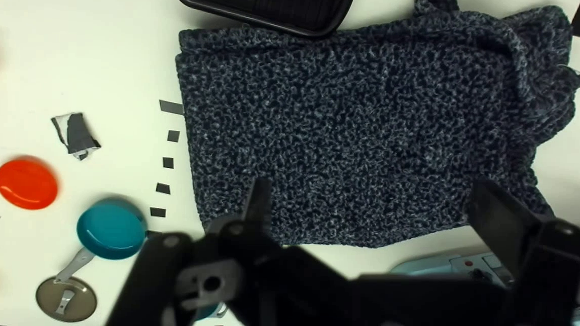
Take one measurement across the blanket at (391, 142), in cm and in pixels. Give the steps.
Physical size ≈ 35.2 cm
Opposite edges: (367, 26), (411, 238)
Size in pixels = √((411 - 367)² + (238 - 26)²) = 217 px
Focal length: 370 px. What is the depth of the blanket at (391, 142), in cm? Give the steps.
Distance from the camera = focal length · physical size / size in pixels = 370 · 35.2 / 217 = 60.0 cm
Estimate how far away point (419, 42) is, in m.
0.514
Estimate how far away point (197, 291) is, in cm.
11.3
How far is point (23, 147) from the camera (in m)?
0.623
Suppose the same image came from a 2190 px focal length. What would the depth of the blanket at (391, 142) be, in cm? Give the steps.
Distance from the camera = focal length · physical size / size in pixels = 2190 · 35.2 / 217 = 355.2 cm
